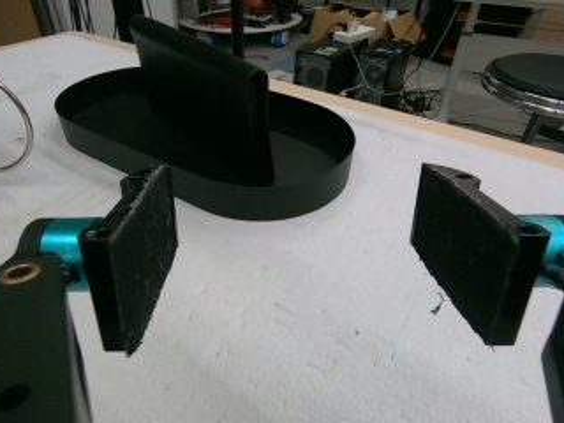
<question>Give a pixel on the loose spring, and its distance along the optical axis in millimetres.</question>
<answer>There isn't a loose spring in this view.</answer>
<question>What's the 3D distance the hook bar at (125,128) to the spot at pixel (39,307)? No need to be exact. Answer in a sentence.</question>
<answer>This photo doesn't show any hook bar.</answer>
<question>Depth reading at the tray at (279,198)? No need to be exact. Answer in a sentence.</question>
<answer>From where the picture was taken, the tray at (279,198) is about 258 millimeters away.</answer>
